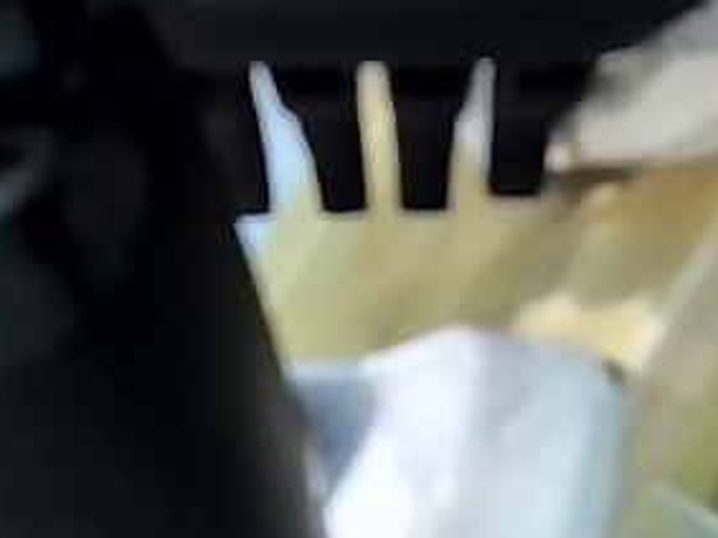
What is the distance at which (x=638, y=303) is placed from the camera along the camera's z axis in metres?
0.16

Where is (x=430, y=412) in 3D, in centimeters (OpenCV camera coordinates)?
(1.4, 2.7, 14.8)

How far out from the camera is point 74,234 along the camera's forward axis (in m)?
0.06

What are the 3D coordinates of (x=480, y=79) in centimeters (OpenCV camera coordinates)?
(2.0, -3.1, 12.3)

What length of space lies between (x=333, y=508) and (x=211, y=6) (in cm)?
10.6

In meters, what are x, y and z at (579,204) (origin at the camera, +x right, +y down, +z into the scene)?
(0.062, -0.018, 0.210)

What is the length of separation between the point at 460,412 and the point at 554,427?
17mm

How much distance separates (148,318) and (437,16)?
3.3 centimetres

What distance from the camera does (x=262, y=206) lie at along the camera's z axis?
4.33 inches

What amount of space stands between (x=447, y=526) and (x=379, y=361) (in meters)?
0.05

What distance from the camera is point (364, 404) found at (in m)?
0.16

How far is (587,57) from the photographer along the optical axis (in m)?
0.06

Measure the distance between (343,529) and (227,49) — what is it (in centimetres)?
10.0

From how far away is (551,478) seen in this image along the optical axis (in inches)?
5.30

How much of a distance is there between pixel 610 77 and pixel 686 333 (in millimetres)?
56

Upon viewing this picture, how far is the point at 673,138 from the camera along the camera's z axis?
152mm

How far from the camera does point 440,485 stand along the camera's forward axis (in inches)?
5.43

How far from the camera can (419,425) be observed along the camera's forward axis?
147mm
